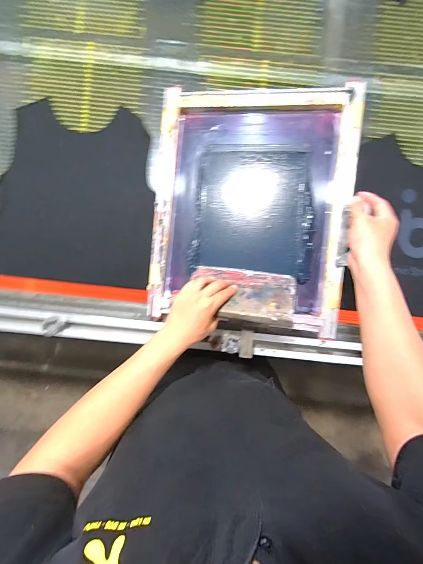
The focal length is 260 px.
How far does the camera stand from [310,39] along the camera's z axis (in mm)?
584

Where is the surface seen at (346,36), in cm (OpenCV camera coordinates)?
(31.9, -57.9, 61.7)

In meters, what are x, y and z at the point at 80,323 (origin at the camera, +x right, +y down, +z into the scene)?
(-0.305, 0.098, 0.608)

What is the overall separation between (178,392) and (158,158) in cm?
48.3

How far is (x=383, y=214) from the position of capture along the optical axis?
0.430m

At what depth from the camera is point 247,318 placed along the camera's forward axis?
496mm

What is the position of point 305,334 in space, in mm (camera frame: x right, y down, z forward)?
(201, 112, 559)

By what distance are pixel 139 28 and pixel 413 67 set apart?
628 mm

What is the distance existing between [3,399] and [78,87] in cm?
163.2

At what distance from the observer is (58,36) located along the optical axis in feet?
1.955

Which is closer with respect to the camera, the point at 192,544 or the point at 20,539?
the point at 192,544

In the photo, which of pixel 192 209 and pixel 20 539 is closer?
pixel 20 539

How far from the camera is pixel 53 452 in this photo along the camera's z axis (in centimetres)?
29.7

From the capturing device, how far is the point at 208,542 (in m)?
0.188

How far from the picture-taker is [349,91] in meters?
0.509

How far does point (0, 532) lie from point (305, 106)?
744 millimetres

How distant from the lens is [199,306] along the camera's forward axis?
0.454 metres

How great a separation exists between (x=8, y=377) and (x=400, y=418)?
5.980ft

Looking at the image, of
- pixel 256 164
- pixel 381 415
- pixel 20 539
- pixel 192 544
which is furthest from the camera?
pixel 256 164

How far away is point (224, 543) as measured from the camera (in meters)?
0.186

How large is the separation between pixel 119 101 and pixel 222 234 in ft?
1.262

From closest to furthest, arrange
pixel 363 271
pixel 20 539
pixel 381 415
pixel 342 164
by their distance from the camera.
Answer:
pixel 20 539 < pixel 381 415 < pixel 363 271 < pixel 342 164

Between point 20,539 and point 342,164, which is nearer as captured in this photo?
point 20,539
